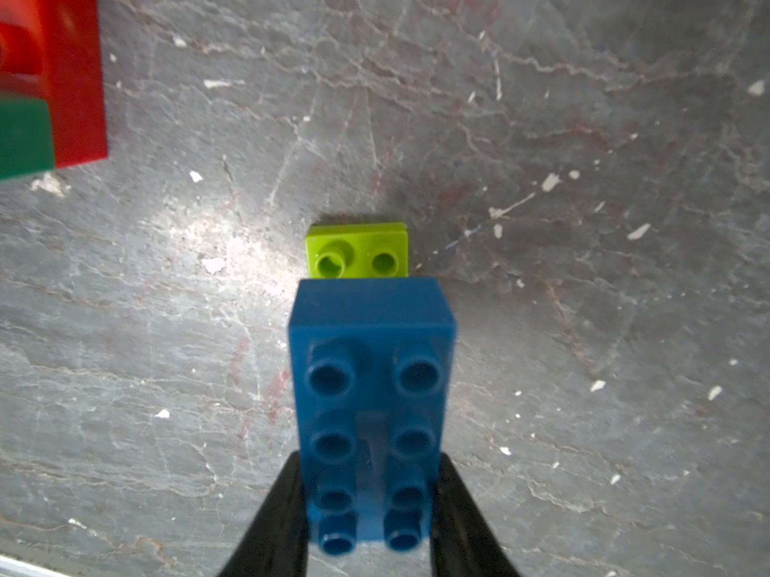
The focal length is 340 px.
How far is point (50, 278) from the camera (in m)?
0.12
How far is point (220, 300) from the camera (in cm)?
12.3
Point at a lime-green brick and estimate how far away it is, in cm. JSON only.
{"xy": [349, 250], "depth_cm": 10.6}
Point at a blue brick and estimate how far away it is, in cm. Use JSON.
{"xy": [374, 331], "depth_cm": 6.5}
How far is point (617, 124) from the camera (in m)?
0.10
